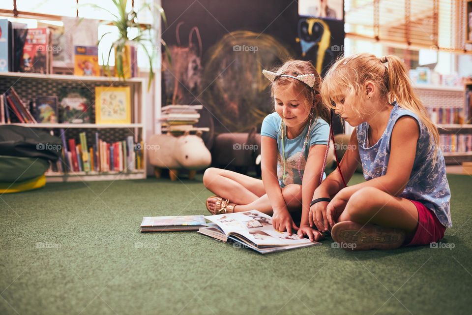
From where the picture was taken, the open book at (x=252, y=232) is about 1.84 meters away.
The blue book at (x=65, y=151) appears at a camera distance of 3.19 meters.
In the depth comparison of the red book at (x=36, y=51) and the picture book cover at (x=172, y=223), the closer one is the picture book cover.
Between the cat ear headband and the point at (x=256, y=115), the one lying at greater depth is the point at (x=256, y=115).
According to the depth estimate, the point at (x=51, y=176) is 3.17 meters from the camera.
